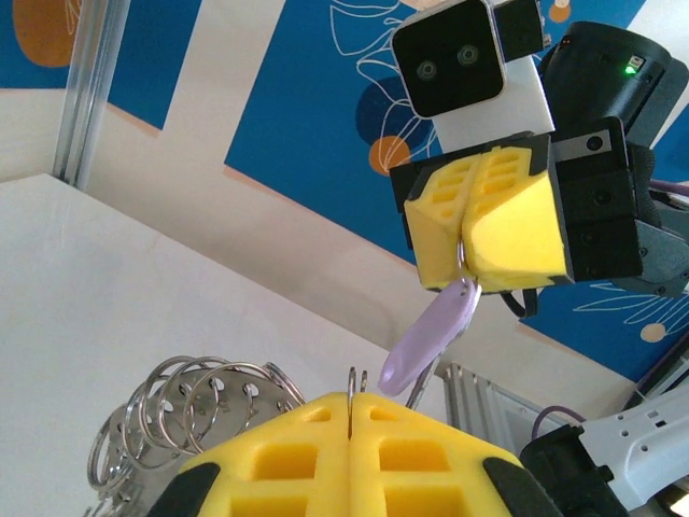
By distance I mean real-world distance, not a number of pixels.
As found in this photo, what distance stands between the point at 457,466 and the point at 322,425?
0.080ft

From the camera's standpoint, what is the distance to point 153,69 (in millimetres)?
638

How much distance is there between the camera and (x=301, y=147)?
2.121ft

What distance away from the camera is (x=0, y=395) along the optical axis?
347 millimetres

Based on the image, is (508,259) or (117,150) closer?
(508,259)

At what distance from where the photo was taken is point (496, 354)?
0.721 metres

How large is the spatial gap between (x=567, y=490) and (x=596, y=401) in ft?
1.383

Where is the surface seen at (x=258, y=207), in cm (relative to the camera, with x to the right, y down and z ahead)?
(-14.1, -8.2, 69.1)

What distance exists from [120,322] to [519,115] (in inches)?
17.83

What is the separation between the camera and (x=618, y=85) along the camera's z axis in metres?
0.223

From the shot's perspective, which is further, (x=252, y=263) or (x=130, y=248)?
(x=252, y=263)

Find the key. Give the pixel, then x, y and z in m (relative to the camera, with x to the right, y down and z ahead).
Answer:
(431, 329), at (0.026, 0.022, 0.131)

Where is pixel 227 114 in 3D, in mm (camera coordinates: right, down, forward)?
(-180, -219, 645)

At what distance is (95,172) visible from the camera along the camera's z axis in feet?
2.334

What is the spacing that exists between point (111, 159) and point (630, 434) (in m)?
0.789

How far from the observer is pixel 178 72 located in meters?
0.634

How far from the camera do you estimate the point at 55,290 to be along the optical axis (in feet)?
1.526

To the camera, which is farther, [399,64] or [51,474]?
[51,474]
